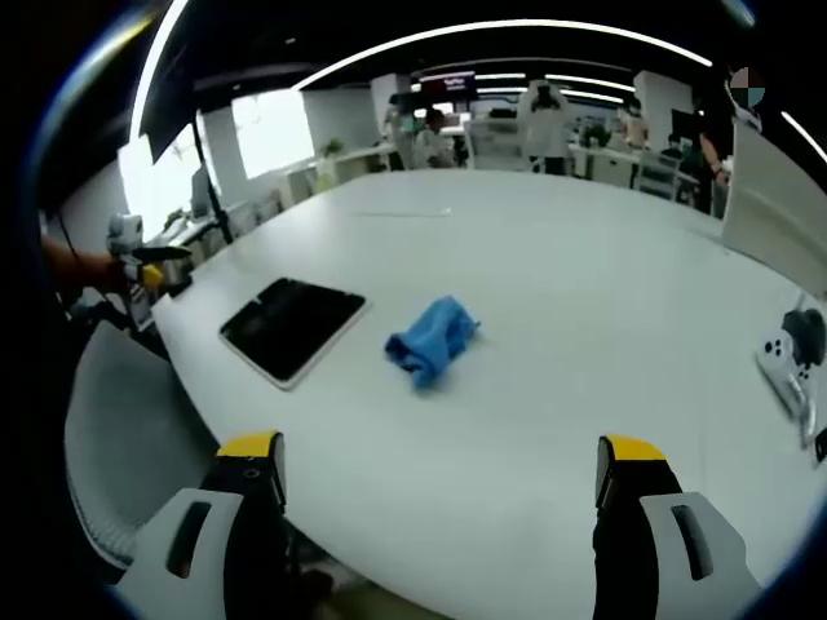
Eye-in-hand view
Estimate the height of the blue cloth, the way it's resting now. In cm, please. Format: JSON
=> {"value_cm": 3.2}
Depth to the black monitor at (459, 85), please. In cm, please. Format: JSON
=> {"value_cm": 212.5}
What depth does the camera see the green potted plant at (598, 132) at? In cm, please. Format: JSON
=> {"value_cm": 214.4}
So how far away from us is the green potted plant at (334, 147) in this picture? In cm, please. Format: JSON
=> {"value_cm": 400.4}
